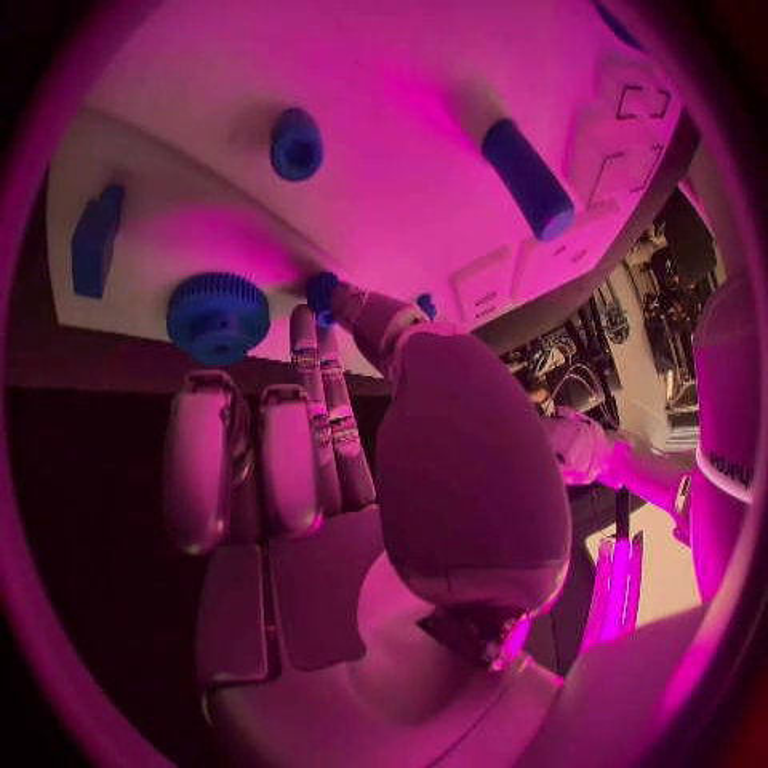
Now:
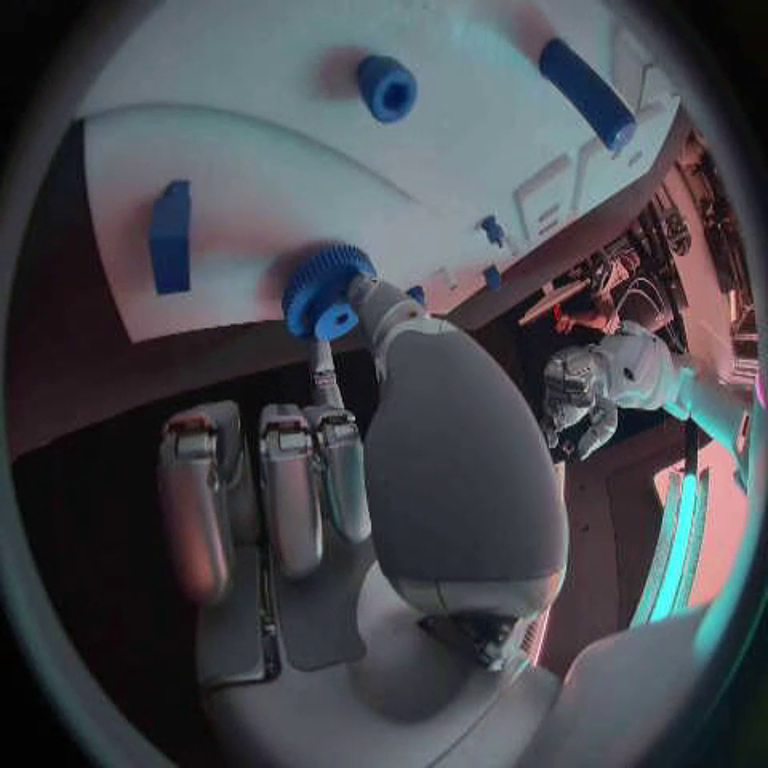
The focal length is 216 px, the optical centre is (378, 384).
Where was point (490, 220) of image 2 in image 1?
[425, 297]
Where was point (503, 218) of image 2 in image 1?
[438, 298]
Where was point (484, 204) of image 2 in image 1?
[416, 281]
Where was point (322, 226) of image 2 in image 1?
[248, 271]
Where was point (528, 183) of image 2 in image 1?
[465, 268]
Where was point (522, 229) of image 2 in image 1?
[457, 311]
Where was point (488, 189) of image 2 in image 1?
[422, 268]
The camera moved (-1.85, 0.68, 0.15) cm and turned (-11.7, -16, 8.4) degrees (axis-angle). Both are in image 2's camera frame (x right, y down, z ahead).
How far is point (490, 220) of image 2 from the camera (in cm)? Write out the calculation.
In image 1: (425, 297)
Lens distortion: too large to triangulate
Estimated depth ≈ 14.1 cm
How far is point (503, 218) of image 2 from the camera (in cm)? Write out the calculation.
In image 1: (438, 298)
Lens distortion: too large to triangulate
Estimated depth ≈ 14.7 cm
